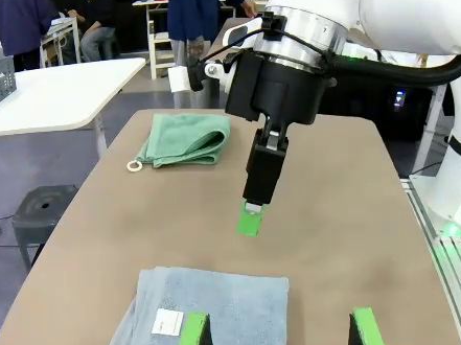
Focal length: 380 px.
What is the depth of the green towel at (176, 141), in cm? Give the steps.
Physical size ≈ 16.3 cm
Edge pixels: (146, 141), (226, 141)
Size in the image = 226 - 146 = 80 px
Depth = focal length * physical size / size in the image = 380 * 16.3 / 80 = 77.4 cm
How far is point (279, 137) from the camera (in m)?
0.347
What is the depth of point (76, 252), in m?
0.514
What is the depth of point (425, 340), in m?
0.434
